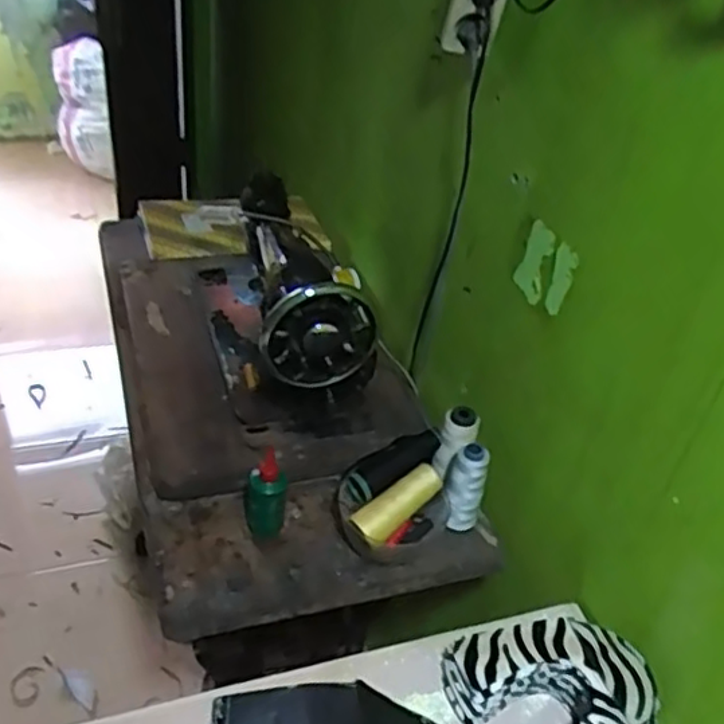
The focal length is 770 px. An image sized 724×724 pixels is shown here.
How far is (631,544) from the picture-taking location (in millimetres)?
747

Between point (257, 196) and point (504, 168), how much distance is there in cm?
33.4

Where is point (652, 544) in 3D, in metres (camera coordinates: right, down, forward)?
(0.269, 0.170, 0.716)

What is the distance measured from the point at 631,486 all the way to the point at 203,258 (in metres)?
0.771

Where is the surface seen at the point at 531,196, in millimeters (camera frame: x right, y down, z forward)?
(177, -172, 817)

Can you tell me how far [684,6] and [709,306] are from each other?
0.222m

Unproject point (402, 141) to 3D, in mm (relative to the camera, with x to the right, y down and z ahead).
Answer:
(58, -321, 1137)

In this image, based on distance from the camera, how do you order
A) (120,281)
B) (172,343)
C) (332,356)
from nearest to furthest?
(332,356)
(172,343)
(120,281)

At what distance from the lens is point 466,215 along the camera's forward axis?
0.939m

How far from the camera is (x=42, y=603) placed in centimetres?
155.0

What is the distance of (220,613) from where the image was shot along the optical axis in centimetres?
77.7

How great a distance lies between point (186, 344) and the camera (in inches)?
42.31

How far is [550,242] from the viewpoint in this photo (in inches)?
31.58

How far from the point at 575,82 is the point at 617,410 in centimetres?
31.2

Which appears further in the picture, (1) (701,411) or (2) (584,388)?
(2) (584,388)

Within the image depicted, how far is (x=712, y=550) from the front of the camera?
0.638 metres

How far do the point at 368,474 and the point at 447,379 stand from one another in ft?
0.814

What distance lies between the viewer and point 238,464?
0.920 m

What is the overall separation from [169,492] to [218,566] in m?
0.114

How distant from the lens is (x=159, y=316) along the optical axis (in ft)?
3.649

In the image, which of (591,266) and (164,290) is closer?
(591,266)

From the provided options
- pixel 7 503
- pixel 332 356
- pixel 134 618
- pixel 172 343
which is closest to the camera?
pixel 332 356

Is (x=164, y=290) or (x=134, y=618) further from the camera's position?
(x=134, y=618)
